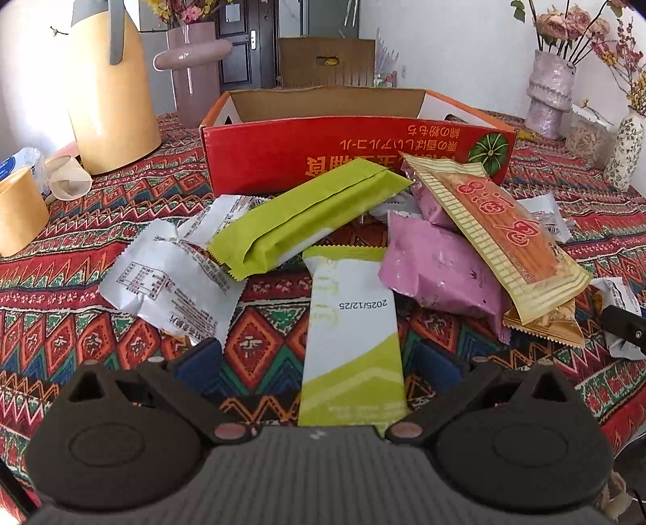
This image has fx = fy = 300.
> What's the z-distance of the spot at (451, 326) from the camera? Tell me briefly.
The range from the camera to the spot at (451, 326) is 16.3 cm.
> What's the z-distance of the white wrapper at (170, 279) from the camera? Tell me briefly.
The range from the camera to the white wrapper at (170, 279) is 14.0 cm.
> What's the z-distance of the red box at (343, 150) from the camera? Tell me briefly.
The range from the camera to the red box at (343, 150) is 24.6 cm.
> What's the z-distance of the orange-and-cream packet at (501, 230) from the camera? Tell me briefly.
The range from the camera to the orange-and-cream packet at (501, 230) is 17.3 cm.
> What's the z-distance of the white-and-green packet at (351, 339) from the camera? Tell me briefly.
The range from the camera to the white-and-green packet at (351, 339) is 13.2 cm.
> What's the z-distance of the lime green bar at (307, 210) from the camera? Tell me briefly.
The range from the camera to the lime green bar at (307, 210) is 18.4 cm.
